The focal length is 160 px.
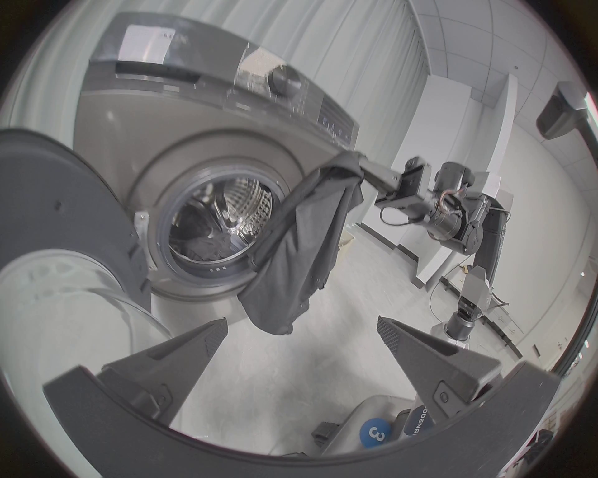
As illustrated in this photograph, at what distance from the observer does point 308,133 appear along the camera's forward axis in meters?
0.310

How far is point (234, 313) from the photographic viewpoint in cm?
56.1

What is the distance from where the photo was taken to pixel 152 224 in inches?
8.70

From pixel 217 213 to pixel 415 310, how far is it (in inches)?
65.61

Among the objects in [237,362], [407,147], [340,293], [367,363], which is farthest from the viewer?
[407,147]

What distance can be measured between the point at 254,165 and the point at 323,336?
790 mm

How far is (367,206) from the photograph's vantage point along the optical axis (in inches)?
91.13

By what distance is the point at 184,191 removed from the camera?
232 mm

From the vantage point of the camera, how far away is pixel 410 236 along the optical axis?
87.29 inches

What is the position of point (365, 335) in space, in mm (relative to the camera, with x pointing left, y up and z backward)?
(-383, -557, -805)

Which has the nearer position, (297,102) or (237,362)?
(297,102)

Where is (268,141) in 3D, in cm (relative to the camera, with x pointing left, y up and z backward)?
(5.8, 18.4, -27.6)

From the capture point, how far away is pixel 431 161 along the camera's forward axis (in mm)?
1716

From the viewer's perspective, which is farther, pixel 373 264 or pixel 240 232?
pixel 373 264

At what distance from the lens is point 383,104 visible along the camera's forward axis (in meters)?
1.154

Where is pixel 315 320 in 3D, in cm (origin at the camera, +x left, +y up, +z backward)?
(-8.7, -43.1, -79.4)

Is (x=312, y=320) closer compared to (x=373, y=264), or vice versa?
(x=312, y=320)

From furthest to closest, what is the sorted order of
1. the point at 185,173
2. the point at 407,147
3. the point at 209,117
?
1. the point at 407,147
2. the point at 185,173
3. the point at 209,117

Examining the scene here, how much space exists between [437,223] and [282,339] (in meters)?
0.702

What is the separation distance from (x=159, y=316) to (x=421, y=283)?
2.148 m

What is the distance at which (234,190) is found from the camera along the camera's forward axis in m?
0.599

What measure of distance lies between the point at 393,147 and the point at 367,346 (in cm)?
226.8

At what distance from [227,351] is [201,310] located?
0.774 ft
